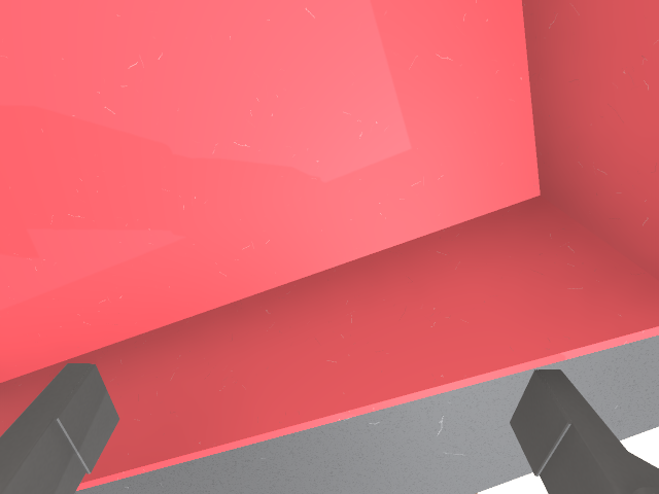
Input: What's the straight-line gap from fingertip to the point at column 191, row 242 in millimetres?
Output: roughly 80 millimeters
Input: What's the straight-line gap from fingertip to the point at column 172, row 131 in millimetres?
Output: roughly 94 millimeters
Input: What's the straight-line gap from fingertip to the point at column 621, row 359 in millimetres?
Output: roughly 182 millimeters
